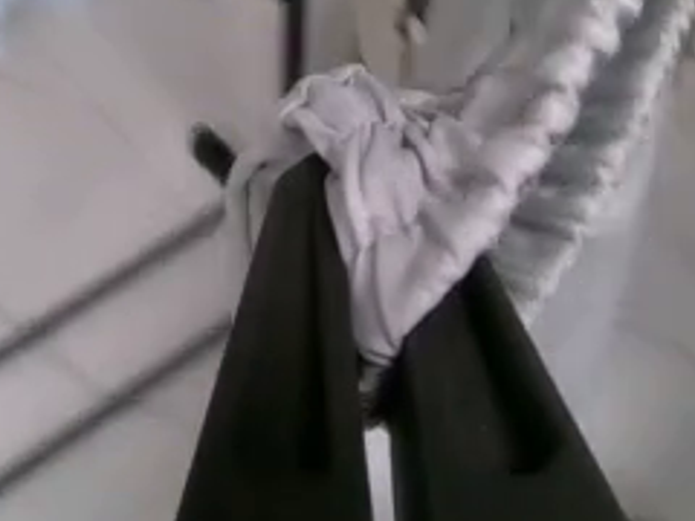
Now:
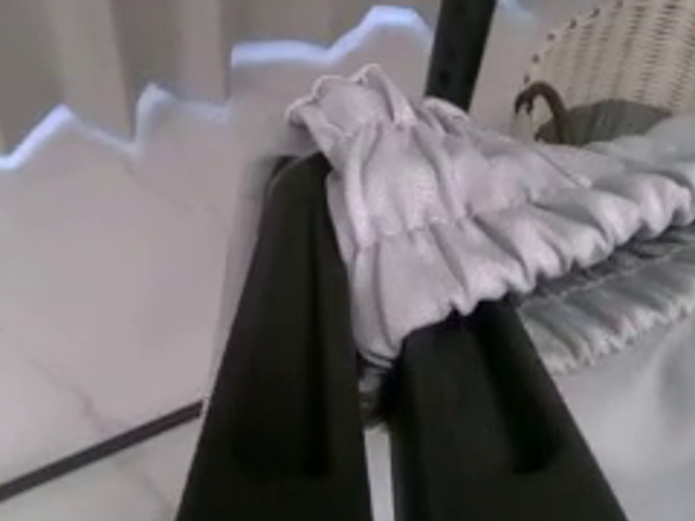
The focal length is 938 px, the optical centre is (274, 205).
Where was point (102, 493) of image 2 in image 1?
[26, 383]
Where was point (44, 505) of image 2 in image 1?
out of view
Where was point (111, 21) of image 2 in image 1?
out of view
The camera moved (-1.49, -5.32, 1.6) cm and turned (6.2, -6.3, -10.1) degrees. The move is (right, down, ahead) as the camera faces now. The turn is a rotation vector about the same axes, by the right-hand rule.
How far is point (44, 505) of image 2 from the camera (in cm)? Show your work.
In image 1: out of view, so can't triangulate
Depth: about 112.2 cm
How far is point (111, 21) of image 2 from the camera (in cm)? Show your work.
In image 1: out of view, so can't triangulate
Depth: about 131.5 cm
